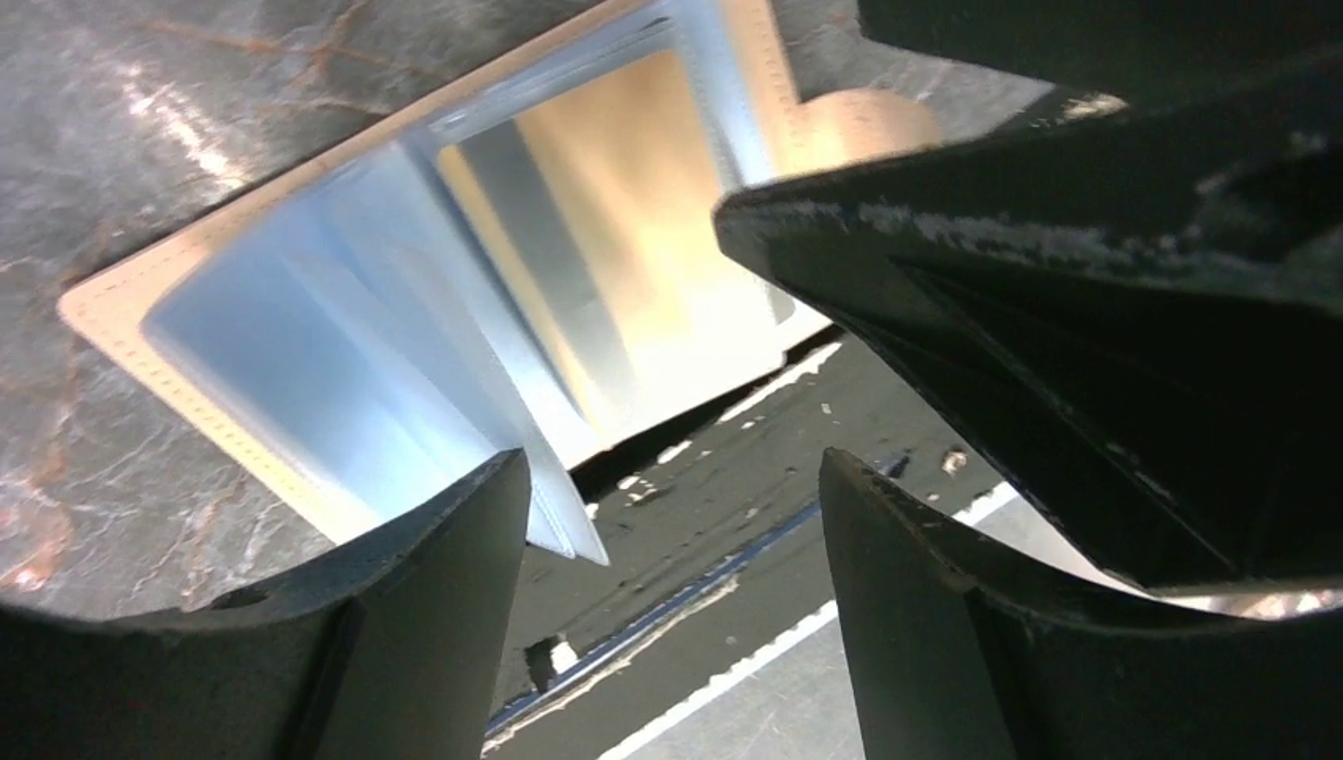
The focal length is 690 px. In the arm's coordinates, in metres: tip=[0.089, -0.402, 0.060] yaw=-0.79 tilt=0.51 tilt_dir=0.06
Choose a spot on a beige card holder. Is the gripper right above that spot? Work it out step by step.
Beige card holder: pixel (856, 125)
Where the gripper would land: (618, 380)
Gap right in the picture ≈ 0.068 m
Gap up in the picture ≈ 0.061 m
Picture right, in the arm's axes = (cos(yaw), sin(yaw)) = (cos(-0.79), sin(-0.79)) = (0.704, -0.710)
Picture up, in the arm's axes = (-sin(yaw), cos(yaw)) = (0.710, 0.704)
Move = gap right × picture right + gap up × picture up = 0.068 × (0.704, -0.710) + 0.061 × (0.710, 0.704) = (0.091, -0.005) m
Target = tip + move = (0.089, -0.402) + (0.091, -0.005) = (0.180, -0.407) m
Length of the move = √(0.091² + (-0.005)²) = 0.091 m
Lined up (within 0.02 m)? 0.091 ≥ 0.02, so no
